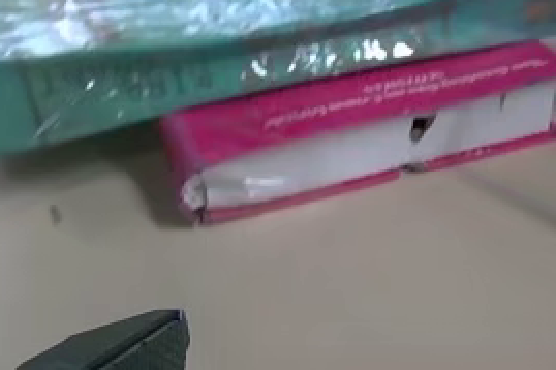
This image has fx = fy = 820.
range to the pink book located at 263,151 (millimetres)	262
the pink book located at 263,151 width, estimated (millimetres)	39
